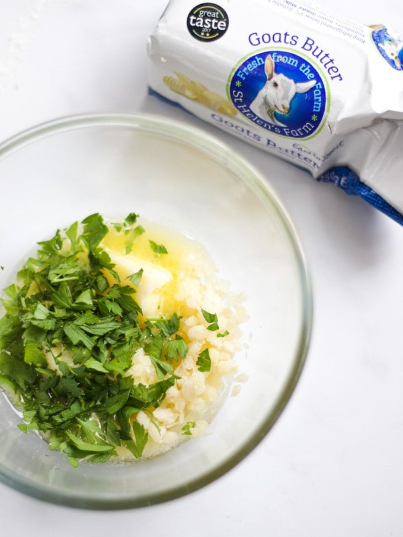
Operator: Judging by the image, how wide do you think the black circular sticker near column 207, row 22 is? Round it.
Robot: 2cm.
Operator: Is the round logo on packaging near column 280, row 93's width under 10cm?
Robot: Yes.
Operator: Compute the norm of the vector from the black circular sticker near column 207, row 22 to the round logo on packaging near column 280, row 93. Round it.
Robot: 5cm.
